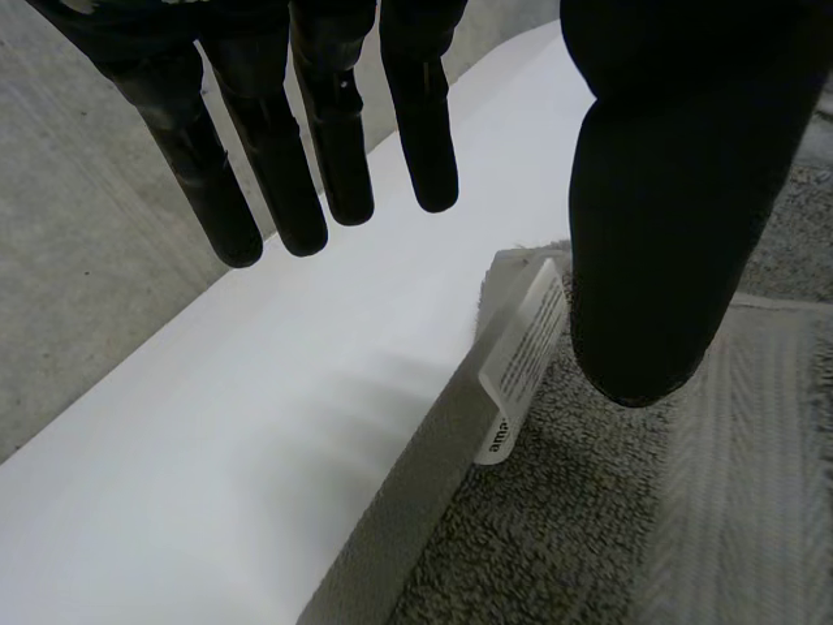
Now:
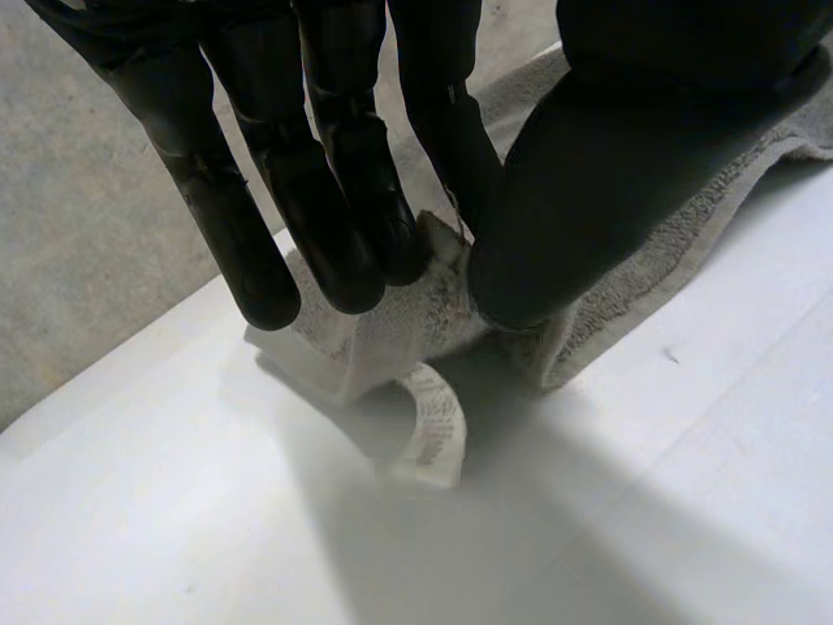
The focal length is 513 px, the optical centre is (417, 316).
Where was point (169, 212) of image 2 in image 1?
out of view
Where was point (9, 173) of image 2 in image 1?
out of view
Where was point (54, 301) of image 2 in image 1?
out of view
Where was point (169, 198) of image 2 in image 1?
out of view
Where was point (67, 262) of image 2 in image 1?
out of view
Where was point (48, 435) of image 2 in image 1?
out of view
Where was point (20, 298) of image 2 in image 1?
out of view
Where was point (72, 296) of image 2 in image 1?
out of view
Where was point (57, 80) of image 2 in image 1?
out of view
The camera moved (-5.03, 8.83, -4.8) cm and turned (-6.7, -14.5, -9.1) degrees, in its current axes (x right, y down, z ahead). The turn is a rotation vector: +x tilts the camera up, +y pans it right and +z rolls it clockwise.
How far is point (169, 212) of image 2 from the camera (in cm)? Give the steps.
Match in image 1: out of view, so can't triangulate
Estimated depth ≈ 56.0 cm
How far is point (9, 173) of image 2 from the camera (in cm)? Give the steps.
Match in image 1: out of view, so can't triangulate
Estimated depth ≈ 49.0 cm
